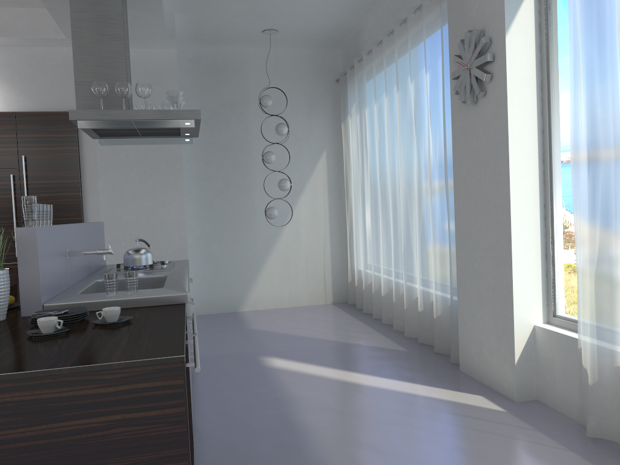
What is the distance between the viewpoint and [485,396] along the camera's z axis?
3.66 meters

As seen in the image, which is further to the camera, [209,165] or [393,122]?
[209,165]

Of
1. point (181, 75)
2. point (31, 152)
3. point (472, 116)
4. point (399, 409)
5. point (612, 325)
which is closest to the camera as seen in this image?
point (612, 325)

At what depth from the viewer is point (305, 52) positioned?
729 centimetres

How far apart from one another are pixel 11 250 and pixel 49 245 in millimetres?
3317

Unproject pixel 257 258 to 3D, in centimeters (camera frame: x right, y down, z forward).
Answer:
(-71, 35, 723)

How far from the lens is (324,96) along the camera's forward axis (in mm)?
7367

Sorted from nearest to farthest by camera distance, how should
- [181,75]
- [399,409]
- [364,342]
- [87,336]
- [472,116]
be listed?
[87,336], [399,409], [472,116], [364,342], [181,75]

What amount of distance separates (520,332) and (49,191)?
4877mm

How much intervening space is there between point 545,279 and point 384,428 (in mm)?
1445

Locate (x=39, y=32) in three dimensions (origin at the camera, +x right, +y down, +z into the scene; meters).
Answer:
(-2.76, -2.05, 5.49)

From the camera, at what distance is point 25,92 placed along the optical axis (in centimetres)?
575

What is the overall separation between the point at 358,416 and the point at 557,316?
4.71ft

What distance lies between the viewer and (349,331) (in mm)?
5755

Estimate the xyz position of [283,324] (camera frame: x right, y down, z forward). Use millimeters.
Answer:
(-308, 1072, 6273)

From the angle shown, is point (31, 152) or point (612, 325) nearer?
point (612, 325)

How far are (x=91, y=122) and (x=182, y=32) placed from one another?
10.0 feet

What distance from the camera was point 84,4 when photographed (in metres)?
4.03

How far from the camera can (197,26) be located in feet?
20.4

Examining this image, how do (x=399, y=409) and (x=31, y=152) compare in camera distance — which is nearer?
(x=399, y=409)

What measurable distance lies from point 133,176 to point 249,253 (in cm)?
189

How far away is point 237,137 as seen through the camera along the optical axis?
7121mm

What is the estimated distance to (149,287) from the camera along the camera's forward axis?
379 cm
